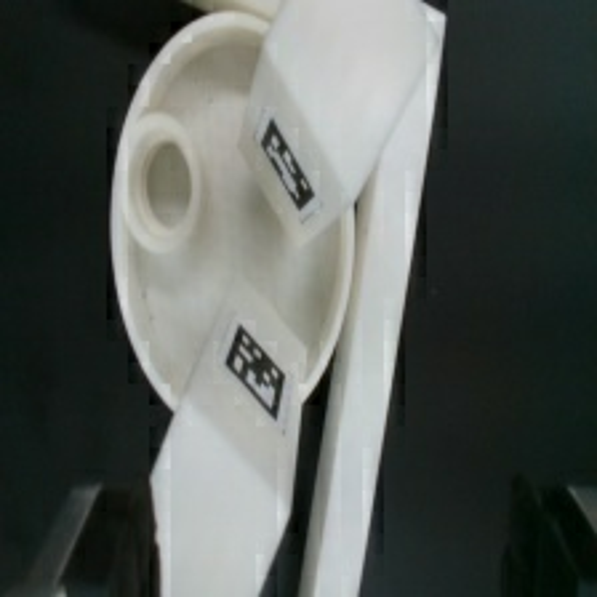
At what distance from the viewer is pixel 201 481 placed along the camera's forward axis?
113 mm

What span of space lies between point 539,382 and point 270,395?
0.16 meters

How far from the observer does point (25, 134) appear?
0.19m

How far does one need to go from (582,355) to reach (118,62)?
0.823 ft

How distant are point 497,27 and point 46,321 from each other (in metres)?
0.23

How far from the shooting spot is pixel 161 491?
113 mm

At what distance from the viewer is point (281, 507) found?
116 mm

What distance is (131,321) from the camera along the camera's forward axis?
0.18 metres

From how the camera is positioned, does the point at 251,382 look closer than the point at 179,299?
Yes

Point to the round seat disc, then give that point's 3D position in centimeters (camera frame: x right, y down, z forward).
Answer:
(201,267), at (-4.8, -0.7, 19.7)

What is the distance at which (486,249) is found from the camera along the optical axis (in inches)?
8.61

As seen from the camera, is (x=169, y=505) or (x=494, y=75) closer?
(x=169, y=505)

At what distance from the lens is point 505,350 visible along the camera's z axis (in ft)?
0.73

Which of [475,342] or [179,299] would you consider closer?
[179,299]

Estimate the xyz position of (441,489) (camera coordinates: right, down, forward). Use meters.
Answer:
(0.074, 0.059, 0.225)

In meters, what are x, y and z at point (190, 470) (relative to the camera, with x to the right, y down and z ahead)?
(-0.030, 0.027, 0.113)

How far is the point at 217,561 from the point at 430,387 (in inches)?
5.50

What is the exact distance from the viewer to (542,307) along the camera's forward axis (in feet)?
0.74
